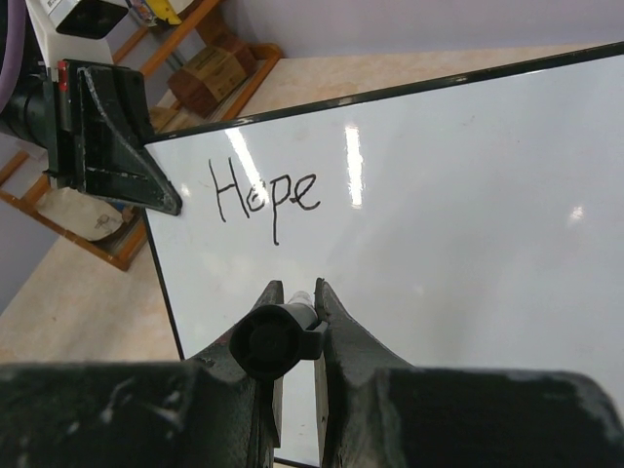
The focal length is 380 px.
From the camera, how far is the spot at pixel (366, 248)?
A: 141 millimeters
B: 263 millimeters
B: 263 millimeters

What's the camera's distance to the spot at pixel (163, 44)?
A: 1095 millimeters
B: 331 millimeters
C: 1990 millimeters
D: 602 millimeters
D: 602 millimeters

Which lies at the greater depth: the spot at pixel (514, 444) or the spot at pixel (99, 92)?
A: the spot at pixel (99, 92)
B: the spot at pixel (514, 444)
A: the spot at pixel (99, 92)

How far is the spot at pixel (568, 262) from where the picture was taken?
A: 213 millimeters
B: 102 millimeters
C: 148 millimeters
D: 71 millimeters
A: 213 millimeters

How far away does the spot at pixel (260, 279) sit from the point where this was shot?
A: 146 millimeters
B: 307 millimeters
B: 307 millimeters

